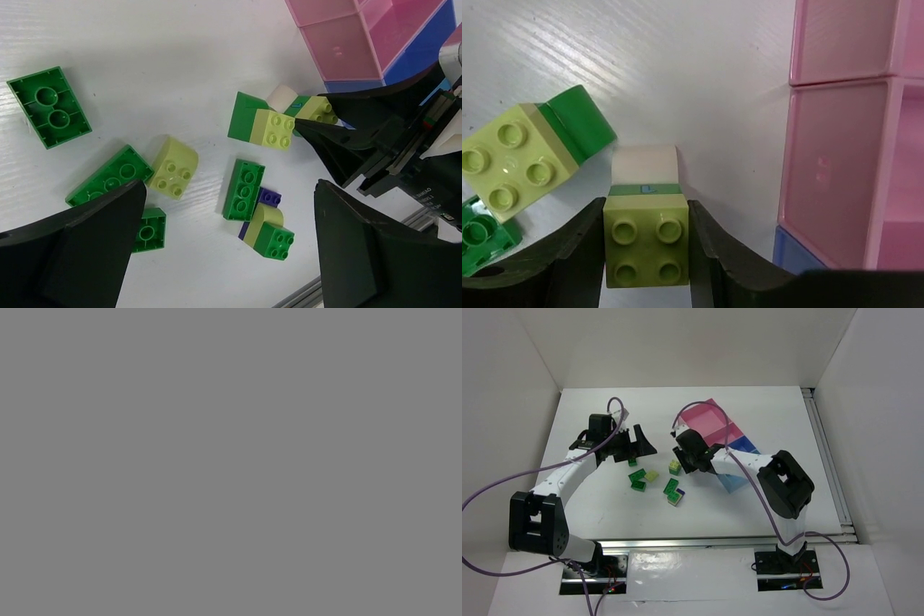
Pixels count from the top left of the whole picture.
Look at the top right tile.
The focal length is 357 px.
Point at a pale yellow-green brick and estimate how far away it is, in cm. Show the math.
Pixel: (646, 239)
Endpoints: (645, 195), (648, 286)
Span in the image = √((648 - 645)² + (286 - 195)²) = 91 px
Physical span ≈ 3.4 cm
Distance = focal length × physical span / span in the image = 357 × 3.4 / 91 = 13.3 cm
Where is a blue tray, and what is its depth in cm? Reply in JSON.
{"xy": [791, 251], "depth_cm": 18.0}
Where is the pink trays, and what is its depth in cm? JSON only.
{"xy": [834, 156], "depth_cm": 14.2}
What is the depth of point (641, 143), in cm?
18.2
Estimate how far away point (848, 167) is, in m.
0.132
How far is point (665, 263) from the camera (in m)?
0.128
